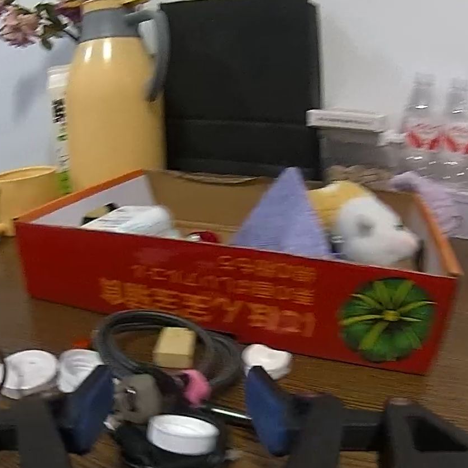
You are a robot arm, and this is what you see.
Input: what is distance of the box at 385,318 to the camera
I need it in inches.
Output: 8.7 in
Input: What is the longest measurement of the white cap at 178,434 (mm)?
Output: 30 mm
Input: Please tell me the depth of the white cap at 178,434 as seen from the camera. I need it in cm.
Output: 16.9 cm
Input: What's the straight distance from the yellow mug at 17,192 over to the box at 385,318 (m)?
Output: 0.433 m
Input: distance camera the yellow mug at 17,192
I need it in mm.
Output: 480 mm
